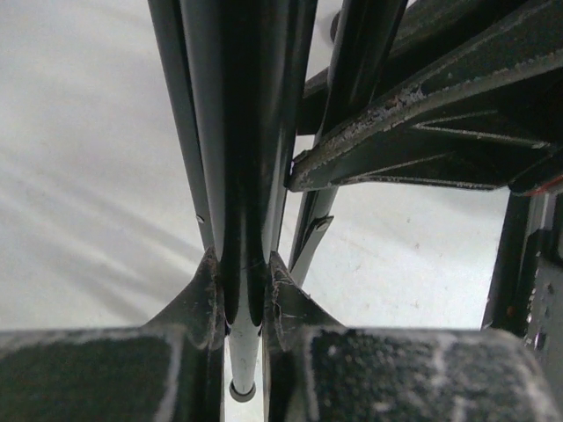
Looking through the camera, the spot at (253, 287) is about 10 cm away.
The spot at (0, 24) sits 47 cm from the camera.
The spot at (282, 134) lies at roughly 7 cm from the camera.
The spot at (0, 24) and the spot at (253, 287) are 58 cm apart.
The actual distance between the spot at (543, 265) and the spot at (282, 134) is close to 39 cm.
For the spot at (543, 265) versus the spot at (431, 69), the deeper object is the spot at (543, 265).
